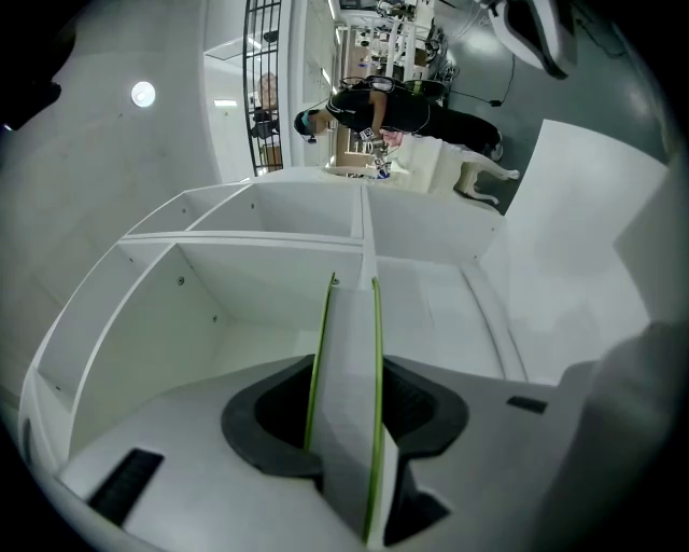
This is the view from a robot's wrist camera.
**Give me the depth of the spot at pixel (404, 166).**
136.8 centimetres

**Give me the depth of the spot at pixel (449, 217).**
44.8 centimetres

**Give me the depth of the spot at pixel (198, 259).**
22.1 centimetres

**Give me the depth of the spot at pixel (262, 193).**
42.4 centimetres

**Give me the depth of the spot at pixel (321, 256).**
20.6 centimetres

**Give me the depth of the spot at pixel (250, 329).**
35.6 centimetres

